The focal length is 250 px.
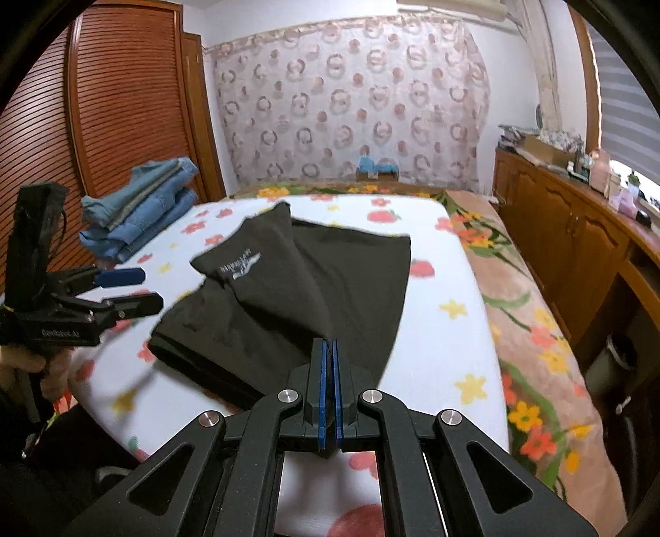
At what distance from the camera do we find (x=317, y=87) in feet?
5.13

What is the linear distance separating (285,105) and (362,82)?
625mm

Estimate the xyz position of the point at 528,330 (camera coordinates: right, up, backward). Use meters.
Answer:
(0.465, -0.109, -0.481)

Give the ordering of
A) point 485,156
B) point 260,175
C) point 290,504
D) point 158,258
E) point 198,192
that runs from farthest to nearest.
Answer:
1. point 260,175
2. point 485,156
3. point 198,192
4. point 158,258
5. point 290,504

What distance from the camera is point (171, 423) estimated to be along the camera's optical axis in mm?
157

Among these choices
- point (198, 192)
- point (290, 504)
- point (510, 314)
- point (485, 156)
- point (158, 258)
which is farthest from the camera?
point (485, 156)

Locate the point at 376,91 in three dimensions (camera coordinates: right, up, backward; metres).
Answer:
(0.333, 1.413, -1.520)

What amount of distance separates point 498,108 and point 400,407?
7.407 feet

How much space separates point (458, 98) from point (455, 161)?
1.709 feet

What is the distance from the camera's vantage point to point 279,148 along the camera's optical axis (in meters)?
1.92

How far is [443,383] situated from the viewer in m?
0.17

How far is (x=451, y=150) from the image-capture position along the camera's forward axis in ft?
5.40

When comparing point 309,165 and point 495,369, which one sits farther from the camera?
point 309,165

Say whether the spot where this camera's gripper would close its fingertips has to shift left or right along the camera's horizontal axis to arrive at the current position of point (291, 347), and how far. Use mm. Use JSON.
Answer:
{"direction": "left", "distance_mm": 30}

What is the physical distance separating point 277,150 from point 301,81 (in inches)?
24.85

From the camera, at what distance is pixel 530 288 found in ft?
1.94

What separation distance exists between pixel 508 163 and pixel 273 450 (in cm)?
207.4

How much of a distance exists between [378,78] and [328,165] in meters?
0.83

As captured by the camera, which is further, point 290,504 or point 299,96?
point 299,96

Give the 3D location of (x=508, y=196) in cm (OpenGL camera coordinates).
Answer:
(128.0, 63.8, -149.2)

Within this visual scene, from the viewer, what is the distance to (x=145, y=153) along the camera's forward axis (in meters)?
0.78

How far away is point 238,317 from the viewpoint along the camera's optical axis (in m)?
0.20

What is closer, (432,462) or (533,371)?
(432,462)

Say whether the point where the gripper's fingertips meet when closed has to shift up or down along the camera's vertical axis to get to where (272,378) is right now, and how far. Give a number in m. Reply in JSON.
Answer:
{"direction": "down", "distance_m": 0.026}

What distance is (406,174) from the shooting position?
1.86 m

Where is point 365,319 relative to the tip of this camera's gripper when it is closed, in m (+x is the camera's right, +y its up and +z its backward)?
(0.030, 0.005, -0.102)

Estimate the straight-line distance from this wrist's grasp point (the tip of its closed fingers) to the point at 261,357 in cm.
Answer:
7.1
